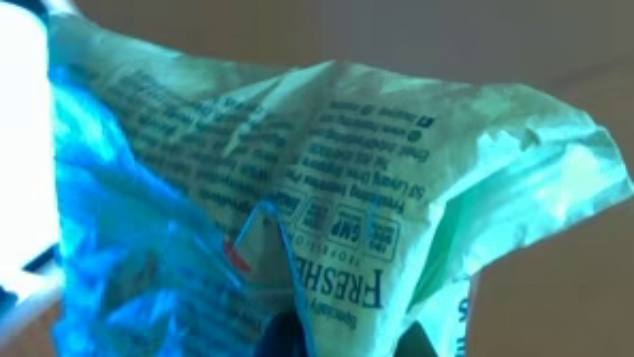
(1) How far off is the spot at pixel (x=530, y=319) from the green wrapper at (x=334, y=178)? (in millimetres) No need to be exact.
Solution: 186
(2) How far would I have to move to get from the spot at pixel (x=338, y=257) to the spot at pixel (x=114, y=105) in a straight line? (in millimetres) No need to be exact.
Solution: 49
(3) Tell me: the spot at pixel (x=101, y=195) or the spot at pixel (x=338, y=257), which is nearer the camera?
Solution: spot at pixel (x=338, y=257)
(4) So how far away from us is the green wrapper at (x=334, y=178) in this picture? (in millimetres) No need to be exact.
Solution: 91
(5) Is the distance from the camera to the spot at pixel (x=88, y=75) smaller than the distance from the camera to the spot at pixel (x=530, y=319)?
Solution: yes
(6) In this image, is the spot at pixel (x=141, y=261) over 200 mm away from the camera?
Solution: no
